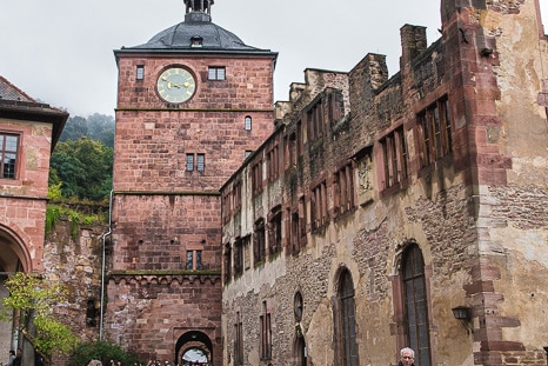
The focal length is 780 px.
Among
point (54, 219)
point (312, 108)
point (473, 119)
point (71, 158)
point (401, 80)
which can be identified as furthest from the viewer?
point (71, 158)

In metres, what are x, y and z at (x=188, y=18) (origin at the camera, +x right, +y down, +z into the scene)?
(-5.45, -10.52, 49.53)

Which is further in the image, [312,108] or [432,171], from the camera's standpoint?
[312,108]

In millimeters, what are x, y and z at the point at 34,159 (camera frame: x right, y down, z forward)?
(-8012, -783, 25884)

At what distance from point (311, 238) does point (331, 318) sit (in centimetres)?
335

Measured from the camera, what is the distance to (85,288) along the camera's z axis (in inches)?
1605

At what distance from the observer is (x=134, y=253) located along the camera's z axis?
41.1 meters

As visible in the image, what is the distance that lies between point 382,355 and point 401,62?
7896 mm

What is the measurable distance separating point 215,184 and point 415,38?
2294cm

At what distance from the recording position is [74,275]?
40688 mm

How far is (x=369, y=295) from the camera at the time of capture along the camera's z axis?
22.5m

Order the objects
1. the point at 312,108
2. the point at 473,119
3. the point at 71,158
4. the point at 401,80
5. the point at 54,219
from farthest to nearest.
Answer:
the point at 71,158 > the point at 54,219 > the point at 312,108 > the point at 401,80 > the point at 473,119

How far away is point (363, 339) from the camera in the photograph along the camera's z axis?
22664mm

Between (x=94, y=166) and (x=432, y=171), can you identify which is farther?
(x=94, y=166)

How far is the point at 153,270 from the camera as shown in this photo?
40967 mm

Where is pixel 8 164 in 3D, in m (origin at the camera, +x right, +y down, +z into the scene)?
(-8.81, -0.62, 25.65)

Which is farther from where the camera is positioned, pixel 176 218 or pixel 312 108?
pixel 176 218

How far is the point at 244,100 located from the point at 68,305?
14646 mm

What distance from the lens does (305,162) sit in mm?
28676

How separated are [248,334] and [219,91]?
15.1m

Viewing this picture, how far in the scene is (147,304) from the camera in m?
40.6

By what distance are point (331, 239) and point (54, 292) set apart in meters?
8.94

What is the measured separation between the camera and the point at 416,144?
20.2 meters
